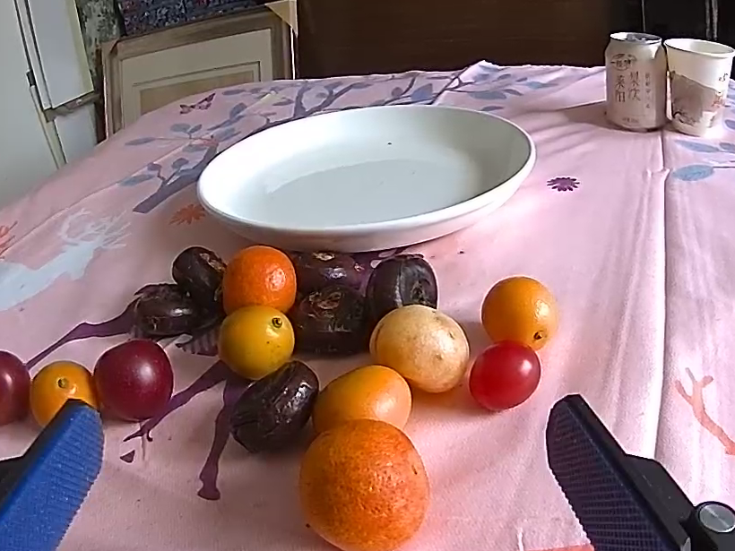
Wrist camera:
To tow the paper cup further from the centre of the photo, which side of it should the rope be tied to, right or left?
right
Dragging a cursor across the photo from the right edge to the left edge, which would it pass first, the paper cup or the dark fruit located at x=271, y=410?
the paper cup
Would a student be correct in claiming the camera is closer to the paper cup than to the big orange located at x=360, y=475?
no
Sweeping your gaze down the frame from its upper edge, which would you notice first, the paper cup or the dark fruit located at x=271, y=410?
the paper cup
